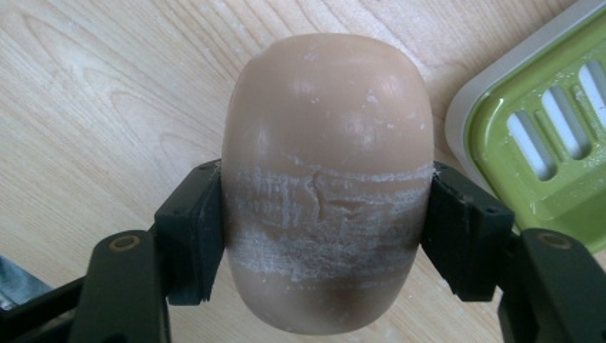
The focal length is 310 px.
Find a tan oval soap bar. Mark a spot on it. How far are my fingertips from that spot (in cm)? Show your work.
Where the fingertips would meet: pixel (327, 189), depth ≈ 11.2 cm
Tan oval soap bar: pixel (328, 177), depth ≈ 7.0 cm
Ahead = object depth − fingertip depth = 7.0 − 11.2 = -4.2 cm
Right of the fingertips ≈ -0.3 cm
Down from the fingertips ≈ -0.5 cm
Distance = √(ahead² + right² + down²) = √((-4.2)² + (-0.3)² + (-0.5)²) = 4.2 cm
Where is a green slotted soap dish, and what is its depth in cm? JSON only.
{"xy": [549, 135], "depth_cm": 14.8}
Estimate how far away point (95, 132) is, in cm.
15.6
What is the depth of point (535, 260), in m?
0.060
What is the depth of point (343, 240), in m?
0.076
